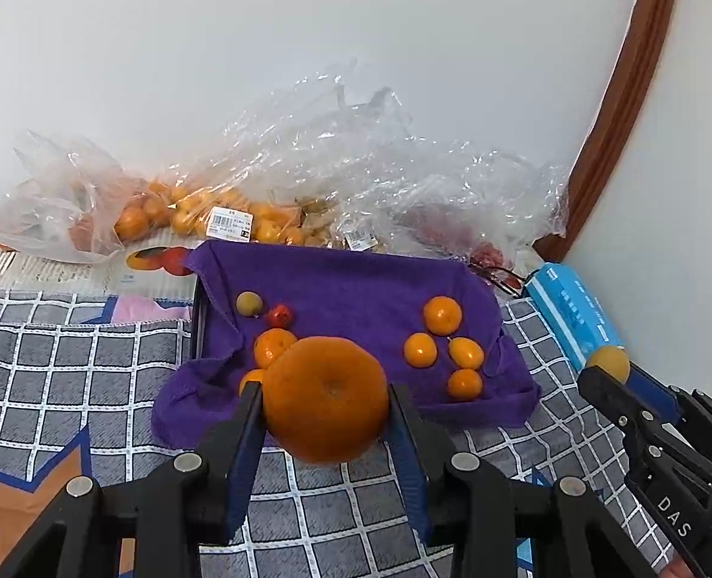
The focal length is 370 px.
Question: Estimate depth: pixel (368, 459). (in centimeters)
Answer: About 27.8 cm

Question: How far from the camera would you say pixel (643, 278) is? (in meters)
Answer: About 0.535 m

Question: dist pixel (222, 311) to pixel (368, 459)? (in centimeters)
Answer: About 18.3 cm

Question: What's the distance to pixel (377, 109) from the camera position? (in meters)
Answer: About 0.451 m

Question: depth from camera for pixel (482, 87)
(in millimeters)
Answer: About 480 mm

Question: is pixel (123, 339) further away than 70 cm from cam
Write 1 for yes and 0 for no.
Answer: 0

